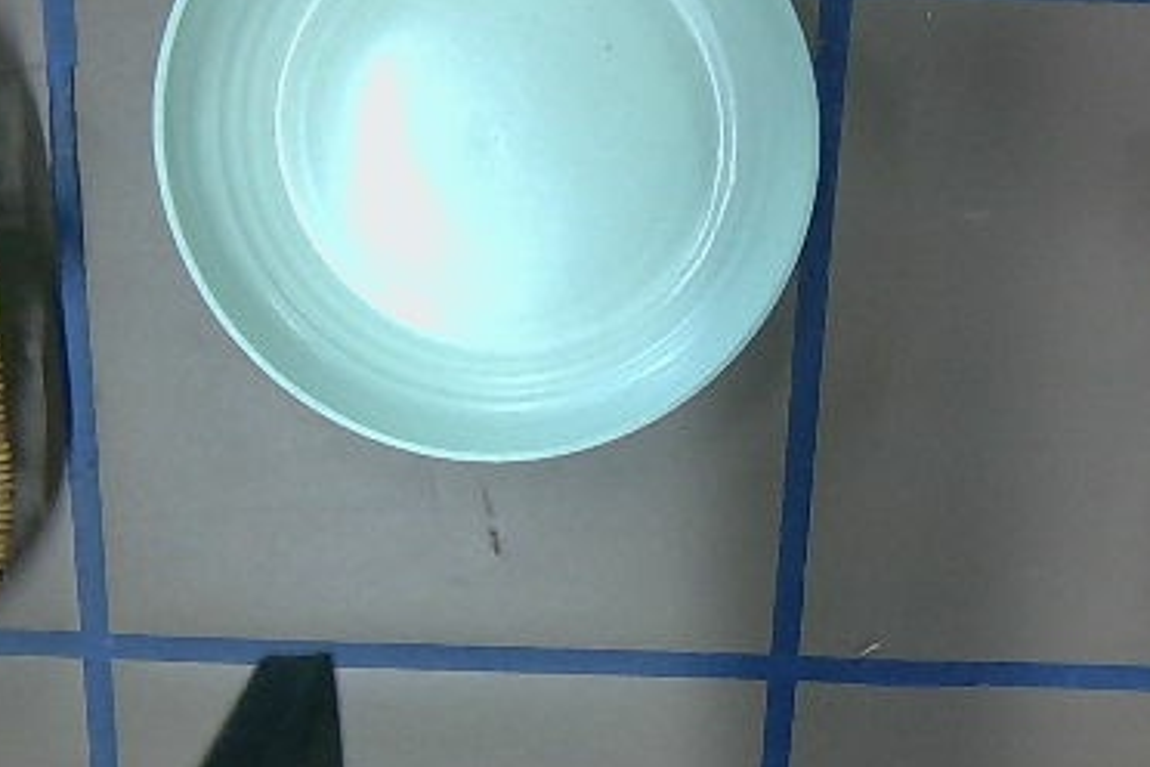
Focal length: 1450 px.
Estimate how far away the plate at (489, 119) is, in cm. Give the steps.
True span ≈ 19.6 cm
Opposite edges: (156, 129), (817, 129)
Span in pixels = 817 - 156 = 661 px
Distance from the camera = focal length * true span / span in pixels = 1450 * 19.6 / 661 = 43.0 cm
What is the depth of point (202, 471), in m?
0.482
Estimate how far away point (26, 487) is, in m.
0.483
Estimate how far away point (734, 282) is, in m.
0.449
